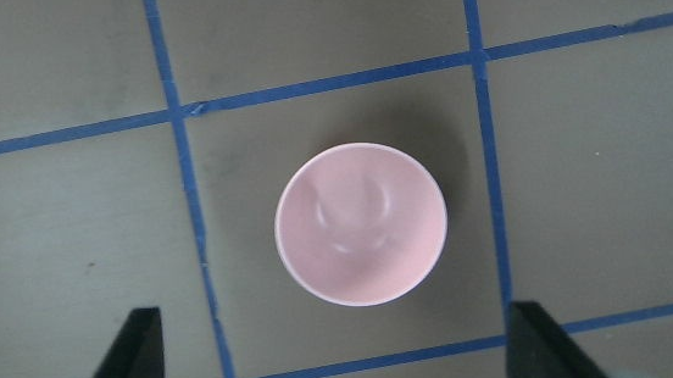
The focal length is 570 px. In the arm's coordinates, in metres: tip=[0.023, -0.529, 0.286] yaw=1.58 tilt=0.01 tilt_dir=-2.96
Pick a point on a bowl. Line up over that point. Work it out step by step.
Bowl: pixel (361, 215)
Spot straight below the gripper: (309, 165)
Offset right in the picture ≈ 0.041 m
Offset up in the picture ≈ -0.049 m
Picture right, in the arm's axes = (cos(yaw), sin(yaw)) = (cos(1.58), sin(1.58)) = (-0.009, 1.000)
Picture up, in the arm's axes = (-sin(yaw), cos(yaw)) = (-1.000, -0.009)
Move = offset right × picture right + offset up × picture up = 0.041 × (-0.009, 1.000) + (-0.049) × (-1.000, -0.009) = (0.049, 0.041) m
New position = tip + move = (0.023, -0.529) + (0.049, 0.041) = (0.072, -0.488) m
Length of the move = √(0.049² + 0.041²) = 0.064 m
Lined up before the move (within 0.02 m)? 0.064 ≥ 0.02, so no
